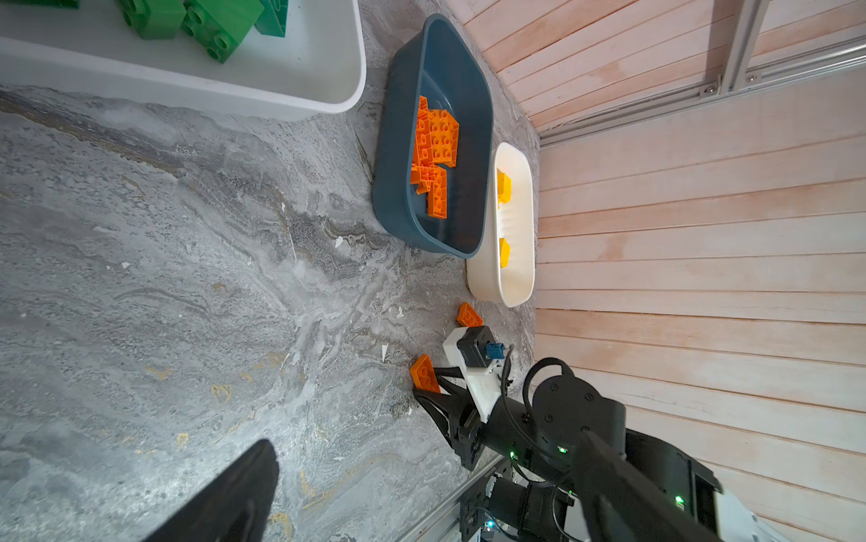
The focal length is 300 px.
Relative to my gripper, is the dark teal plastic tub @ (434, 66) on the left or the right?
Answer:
right
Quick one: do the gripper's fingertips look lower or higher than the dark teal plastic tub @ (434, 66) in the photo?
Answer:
lower
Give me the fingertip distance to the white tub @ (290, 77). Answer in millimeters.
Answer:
roughly 301 millimeters
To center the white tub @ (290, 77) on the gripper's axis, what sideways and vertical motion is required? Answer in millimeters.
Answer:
left 114 millimeters, up 117 millimeters
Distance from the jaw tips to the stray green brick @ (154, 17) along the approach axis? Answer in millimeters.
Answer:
roughly 161 millimeters
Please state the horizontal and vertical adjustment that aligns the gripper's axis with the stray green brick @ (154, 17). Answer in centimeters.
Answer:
left 15.3 centimeters, up 13.6 centimeters
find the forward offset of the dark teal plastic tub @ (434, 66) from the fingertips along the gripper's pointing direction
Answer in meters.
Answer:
roughly 0.417 meters
